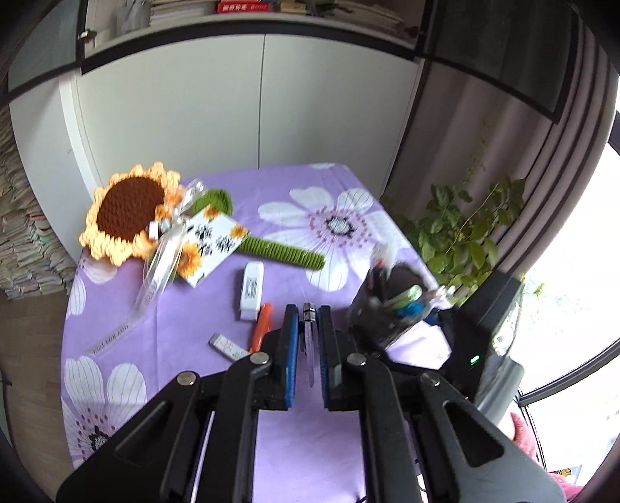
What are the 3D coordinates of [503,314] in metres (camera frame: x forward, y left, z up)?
(0.101, -0.111, -0.036)

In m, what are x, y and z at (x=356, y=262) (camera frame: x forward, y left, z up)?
(0.348, -0.067, -0.013)

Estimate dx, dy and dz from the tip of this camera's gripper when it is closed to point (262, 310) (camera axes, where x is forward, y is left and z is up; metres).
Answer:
(0.138, 0.057, -0.032)

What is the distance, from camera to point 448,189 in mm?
561

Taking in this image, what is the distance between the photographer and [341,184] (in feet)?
1.580

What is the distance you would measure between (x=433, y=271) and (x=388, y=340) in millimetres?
401

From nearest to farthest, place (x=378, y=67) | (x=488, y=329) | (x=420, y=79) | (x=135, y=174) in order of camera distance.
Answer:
1. (x=488, y=329)
2. (x=135, y=174)
3. (x=378, y=67)
4. (x=420, y=79)

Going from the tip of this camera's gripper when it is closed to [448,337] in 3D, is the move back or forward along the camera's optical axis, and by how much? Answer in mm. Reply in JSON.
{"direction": "forward", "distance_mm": 68}

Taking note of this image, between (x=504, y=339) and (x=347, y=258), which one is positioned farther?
(x=347, y=258)

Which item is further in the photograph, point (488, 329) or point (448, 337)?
point (448, 337)

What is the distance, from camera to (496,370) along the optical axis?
10.5cm

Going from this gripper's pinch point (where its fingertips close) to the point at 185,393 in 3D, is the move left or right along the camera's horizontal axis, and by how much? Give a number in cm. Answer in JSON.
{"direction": "left", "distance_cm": 4.0}

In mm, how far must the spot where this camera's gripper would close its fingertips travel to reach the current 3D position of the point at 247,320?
162

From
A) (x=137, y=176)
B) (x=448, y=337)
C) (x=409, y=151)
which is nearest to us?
(x=448, y=337)

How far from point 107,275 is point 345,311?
1.186ft

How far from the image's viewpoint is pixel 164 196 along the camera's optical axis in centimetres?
32.2

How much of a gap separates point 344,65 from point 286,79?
0.582ft

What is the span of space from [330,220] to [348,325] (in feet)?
0.685

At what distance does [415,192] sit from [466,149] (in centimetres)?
30.6

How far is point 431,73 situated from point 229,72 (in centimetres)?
68.3

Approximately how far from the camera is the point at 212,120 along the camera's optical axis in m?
0.530

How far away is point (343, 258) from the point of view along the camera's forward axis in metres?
0.350

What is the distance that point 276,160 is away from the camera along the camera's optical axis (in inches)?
27.83

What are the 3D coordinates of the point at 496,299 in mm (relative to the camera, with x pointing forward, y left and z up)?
(113, -116, -29)

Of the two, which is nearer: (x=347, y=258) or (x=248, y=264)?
(x=248, y=264)

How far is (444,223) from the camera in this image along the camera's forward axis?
544 millimetres

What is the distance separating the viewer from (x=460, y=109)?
1.829 ft
